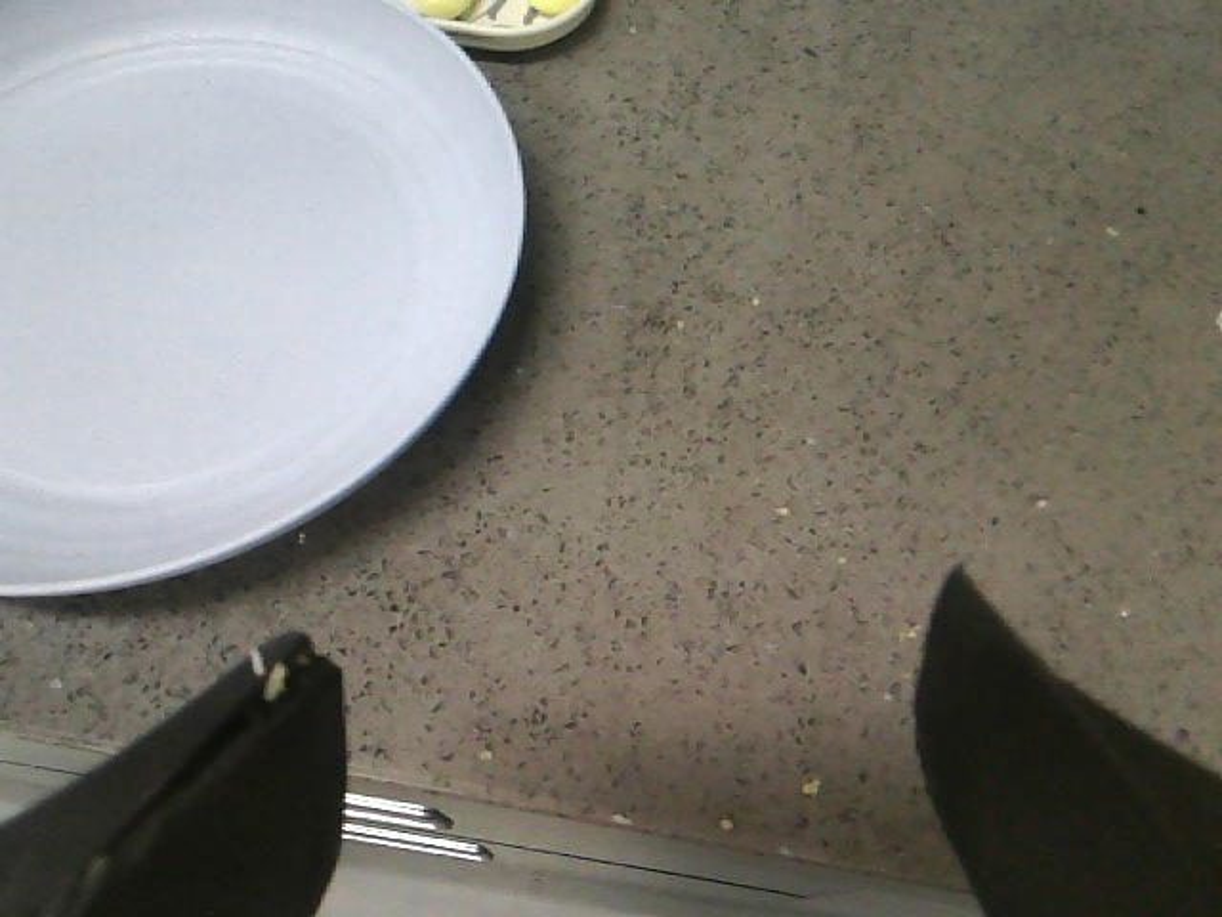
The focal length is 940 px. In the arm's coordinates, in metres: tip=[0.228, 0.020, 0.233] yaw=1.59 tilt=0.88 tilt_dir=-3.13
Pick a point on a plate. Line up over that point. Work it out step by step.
Plate: at (260, 195)
Where the gripper would land: (629, 833)
Gap right in the picture ≈ -0.116 m
Gap up in the picture ≈ 0.195 m
Picture right, in the arm's axes = (cos(yaw), sin(yaw)) = (cos(1.59), sin(1.59)) = (-0.019, 1.000)
Picture up, in the arm's axes = (-sin(yaw), cos(yaw)) = (-1.000, -0.019)
Move = gap right · picture right + gap up · picture up = -0.116 · (-0.019, 1.000) + 0.195 · (-1.000, -0.019) = (-0.193, -0.120) m
Goal = tip + move = (0.228, 0.020) + (-0.193, -0.120) = (0.035, -0.100) m
Length of the move = √((-0.193)² + (-0.120)²) = 0.227 m
Lined up before the move (within 0.02 m)? 0.227 ≥ 0.02, so no
